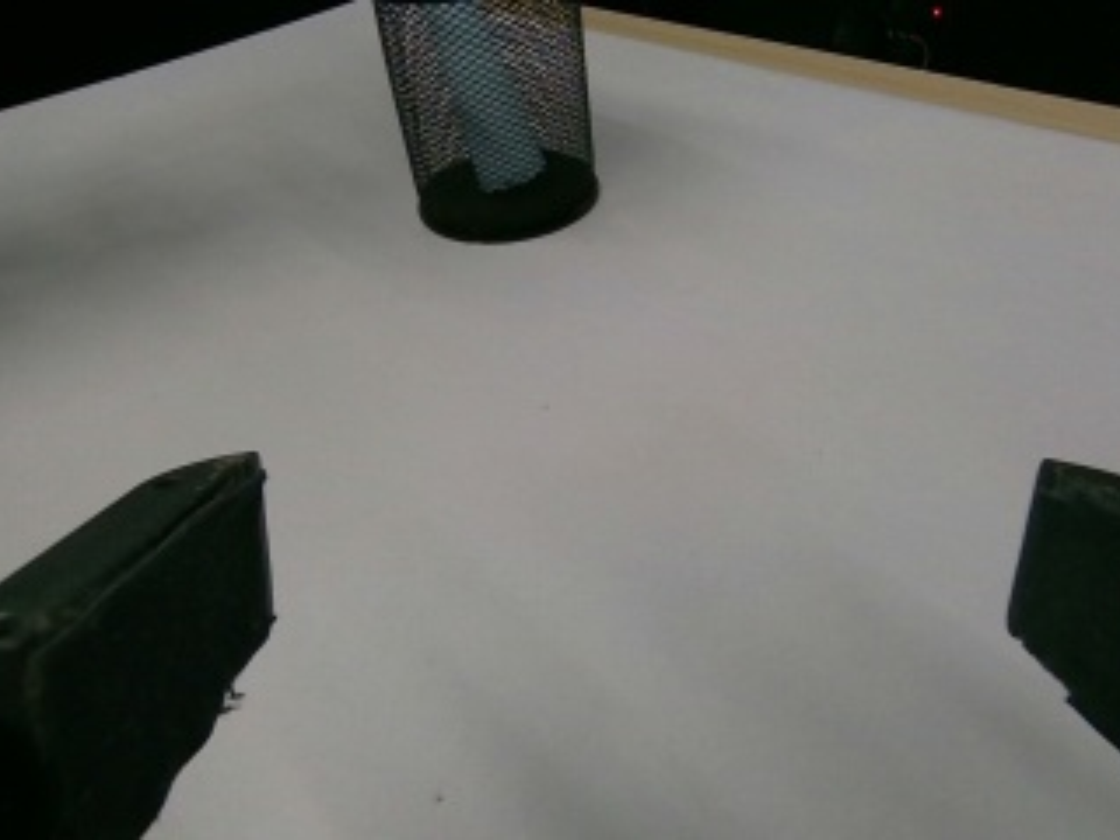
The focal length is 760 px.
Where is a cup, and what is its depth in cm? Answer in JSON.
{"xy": [498, 106], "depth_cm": 28.9}
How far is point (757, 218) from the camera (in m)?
0.318
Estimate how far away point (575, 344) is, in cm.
26.7
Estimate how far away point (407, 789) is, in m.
0.161
